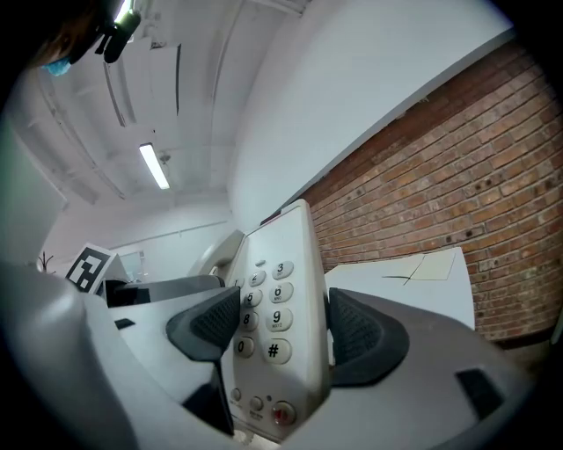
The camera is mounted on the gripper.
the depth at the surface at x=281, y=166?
1.17 meters
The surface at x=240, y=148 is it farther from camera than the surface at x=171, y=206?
Nope
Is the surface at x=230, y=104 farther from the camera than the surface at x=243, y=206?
Nope
